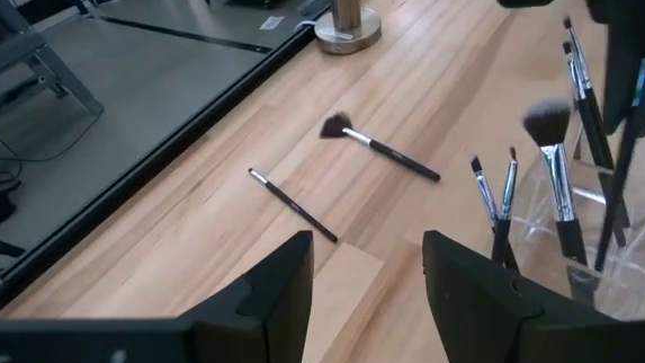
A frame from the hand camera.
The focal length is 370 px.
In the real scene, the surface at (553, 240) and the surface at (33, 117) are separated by 312 cm, point to point.
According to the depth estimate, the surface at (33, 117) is 251 cm from the camera.
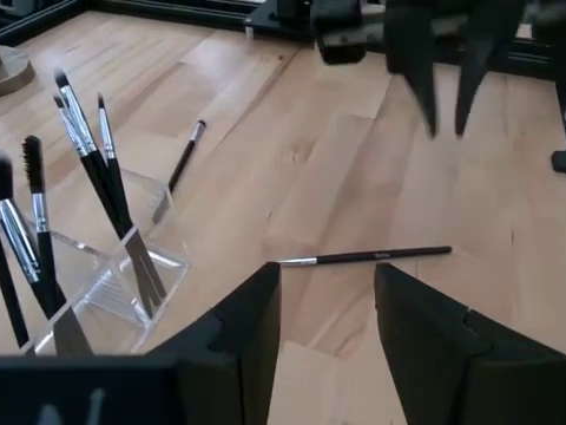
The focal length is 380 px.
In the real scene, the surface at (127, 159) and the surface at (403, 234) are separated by 27 cm, point to point.
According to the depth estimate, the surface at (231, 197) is 34 cm from the camera.
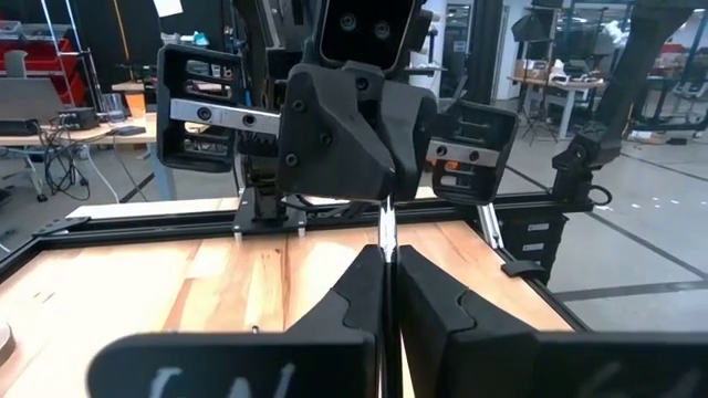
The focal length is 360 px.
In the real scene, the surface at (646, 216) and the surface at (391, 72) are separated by 334 cm, point to point.
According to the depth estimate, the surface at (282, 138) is 16 cm from the camera.
